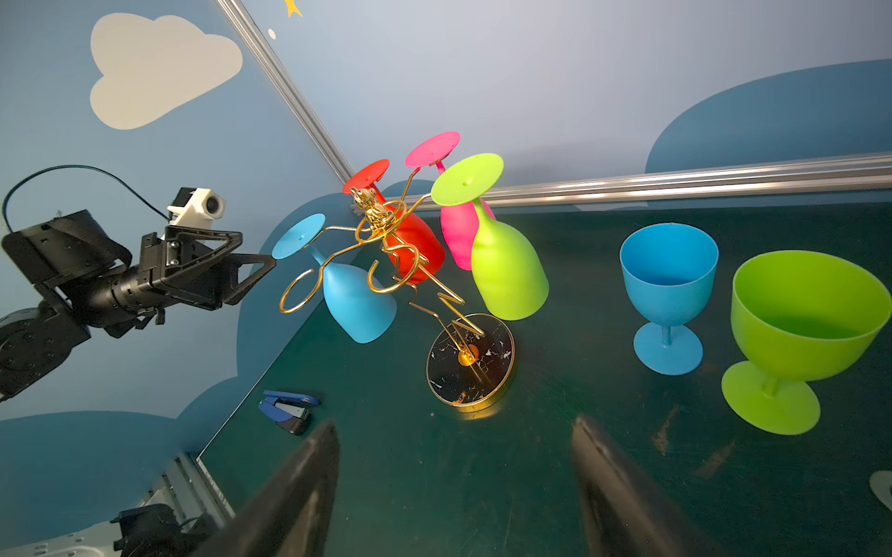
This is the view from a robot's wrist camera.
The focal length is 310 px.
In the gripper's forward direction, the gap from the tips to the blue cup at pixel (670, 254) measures 251 mm.
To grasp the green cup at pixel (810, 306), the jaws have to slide right.
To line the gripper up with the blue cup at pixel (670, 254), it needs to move 254 mm right.
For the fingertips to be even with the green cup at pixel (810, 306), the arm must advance 162 mm.
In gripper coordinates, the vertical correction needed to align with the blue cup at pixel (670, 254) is 71 mm down.
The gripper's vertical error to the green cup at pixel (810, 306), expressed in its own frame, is 76 mm down.
